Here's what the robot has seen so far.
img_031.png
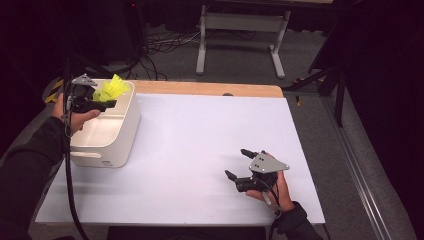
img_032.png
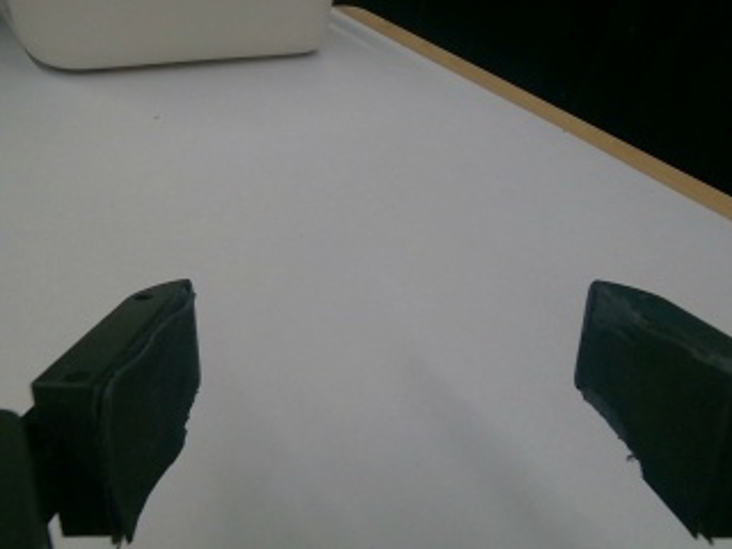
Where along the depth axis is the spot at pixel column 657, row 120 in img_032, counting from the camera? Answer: About 143.8 cm
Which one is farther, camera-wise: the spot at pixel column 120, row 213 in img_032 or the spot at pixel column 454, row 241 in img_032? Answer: The spot at pixel column 454, row 241 in img_032
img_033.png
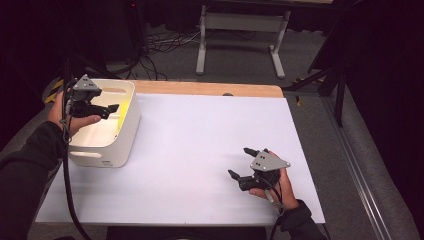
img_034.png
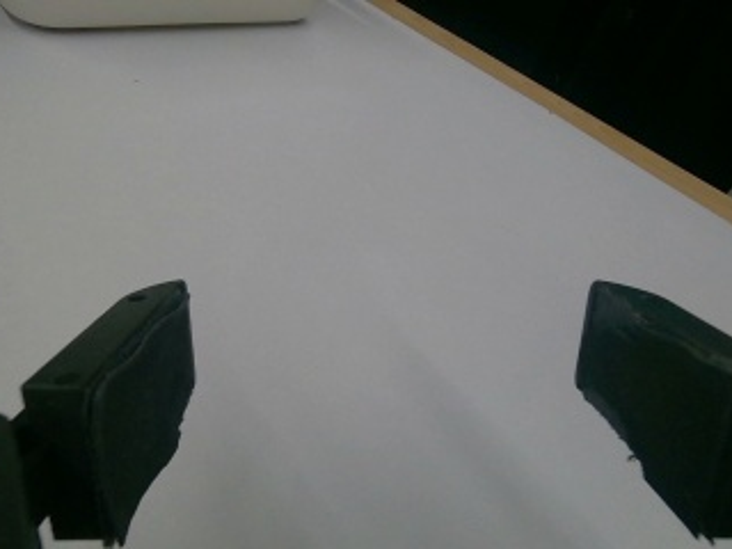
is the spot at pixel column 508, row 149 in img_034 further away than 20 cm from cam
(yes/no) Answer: Yes
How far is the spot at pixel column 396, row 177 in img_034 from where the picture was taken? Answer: About 29.5 cm
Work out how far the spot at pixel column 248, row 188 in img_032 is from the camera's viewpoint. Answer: About 27.3 cm
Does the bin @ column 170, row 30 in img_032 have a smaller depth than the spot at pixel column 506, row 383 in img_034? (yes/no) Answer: No
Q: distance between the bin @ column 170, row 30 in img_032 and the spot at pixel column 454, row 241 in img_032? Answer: About 25.8 cm
